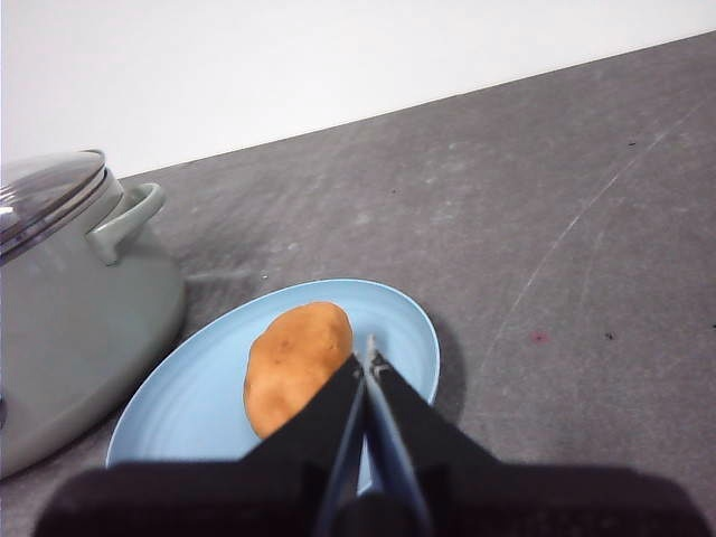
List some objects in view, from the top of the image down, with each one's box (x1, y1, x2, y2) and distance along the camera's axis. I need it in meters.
1. gray pot: [0, 151, 185, 477]; 0.321 m
2. light blue plate: [106, 280, 440, 465]; 0.326 m
3. orange-brown bread roll: [244, 302, 352, 437]; 0.268 m

